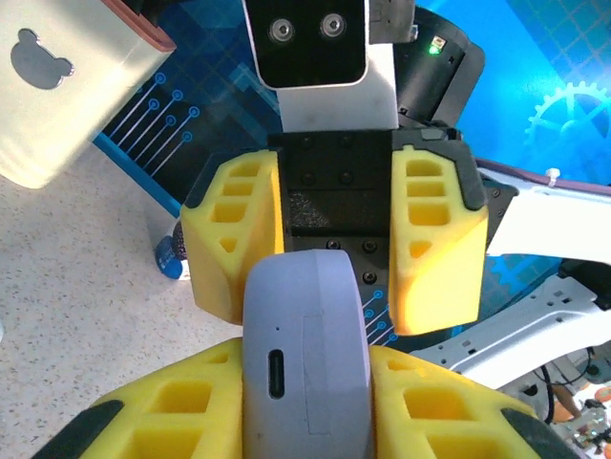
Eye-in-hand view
Q1. If you measured straight from the spot at (130,404) to the spot at (487,187) with a ruler, what would you get? Report lengths in meters.
A1. 0.243 m

Q2. I'd like the distance from the camera to the spot at (55,318). Report lengths in meters.
A2. Estimated at 0.300 m.

Q3. From the camera, how far is the spot at (233,315)? Report lengths in meters.
A3. It's about 0.093 m away.

Q4. Determine whether the spot at (103,305) or the spot at (130,404) is closer to the camera.
A4. The spot at (130,404) is nearer.

Q5. Which one is more distant from the lens: the spot at (487,187) or the spot at (263,140)?
A5. The spot at (263,140) is the more distant one.

Q6. camera to the spot at (391,332) distance pls
Report lengths in meters.
A6. 0.720 m.

Q7. The spot at (391,332) and the spot at (55,318): distance? Report lengths in meters.
A7. ~0.575 m

